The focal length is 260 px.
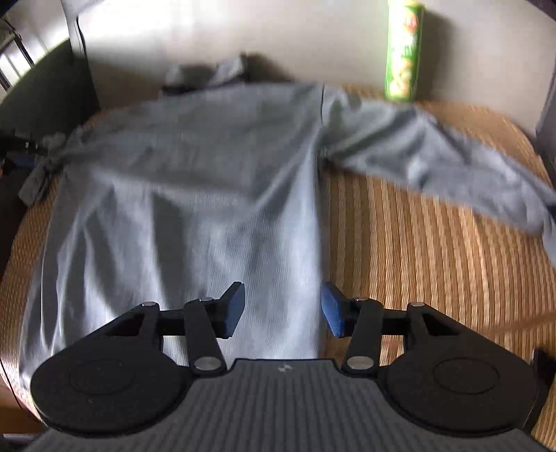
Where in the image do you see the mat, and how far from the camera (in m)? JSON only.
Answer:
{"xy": [434, 261], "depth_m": 0.243}

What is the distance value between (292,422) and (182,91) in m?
0.555

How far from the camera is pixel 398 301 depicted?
22.9 centimetres

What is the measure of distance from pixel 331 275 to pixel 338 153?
0.513 feet

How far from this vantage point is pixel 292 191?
11.51 inches

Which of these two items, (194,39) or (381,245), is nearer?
(381,245)

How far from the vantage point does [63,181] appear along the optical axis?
35.1cm

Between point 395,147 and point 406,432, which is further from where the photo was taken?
point 395,147

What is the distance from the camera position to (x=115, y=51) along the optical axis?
1.374 ft

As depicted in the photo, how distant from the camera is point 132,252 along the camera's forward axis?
0.887 feet

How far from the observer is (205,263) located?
0.263m

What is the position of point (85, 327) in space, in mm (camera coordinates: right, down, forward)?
(-231, 112, 230)

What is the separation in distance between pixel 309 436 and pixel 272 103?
0.436 metres

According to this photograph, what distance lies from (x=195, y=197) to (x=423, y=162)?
0.293 m

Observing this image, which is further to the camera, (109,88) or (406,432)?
(109,88)

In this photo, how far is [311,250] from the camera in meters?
0.251

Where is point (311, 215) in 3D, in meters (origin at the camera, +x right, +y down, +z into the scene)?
(0.033, -0.018, 0.270)

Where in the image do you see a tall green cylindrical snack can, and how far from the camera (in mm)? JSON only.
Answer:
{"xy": [403, 52], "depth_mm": 327}

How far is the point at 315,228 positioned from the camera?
261 millimetres
